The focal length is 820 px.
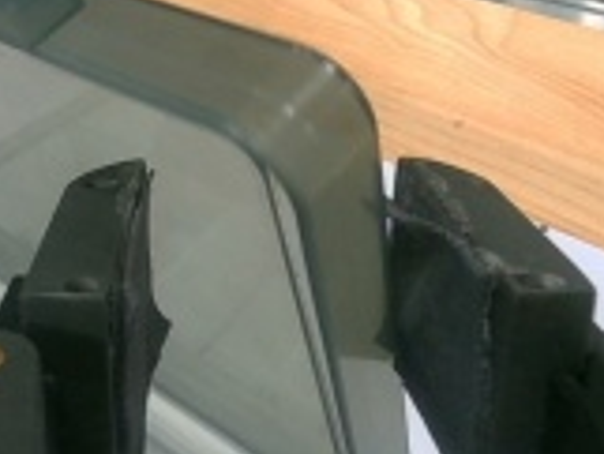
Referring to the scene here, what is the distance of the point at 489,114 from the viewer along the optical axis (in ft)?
1.018

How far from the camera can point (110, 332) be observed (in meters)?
0.073

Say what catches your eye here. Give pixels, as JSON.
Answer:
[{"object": "lid", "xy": [39, 118]}]

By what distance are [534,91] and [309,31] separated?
101 mm

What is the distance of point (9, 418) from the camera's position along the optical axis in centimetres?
6.3

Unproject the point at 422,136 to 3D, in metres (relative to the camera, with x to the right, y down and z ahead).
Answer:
(0.044, -0.033, 0.311)

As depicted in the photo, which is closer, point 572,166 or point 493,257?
point 493,257

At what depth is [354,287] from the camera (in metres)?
0.096

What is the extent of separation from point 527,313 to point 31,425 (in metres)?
0.045

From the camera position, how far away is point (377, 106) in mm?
324

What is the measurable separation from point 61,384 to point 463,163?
9.58 inches

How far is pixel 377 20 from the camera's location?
1.160 ft

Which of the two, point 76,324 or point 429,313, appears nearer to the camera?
point 76,324

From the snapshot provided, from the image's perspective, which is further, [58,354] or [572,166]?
[572,166]

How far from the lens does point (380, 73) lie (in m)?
0.335

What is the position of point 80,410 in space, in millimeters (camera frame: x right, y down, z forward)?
(-21, 17, 73)

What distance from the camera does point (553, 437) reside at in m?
0.082
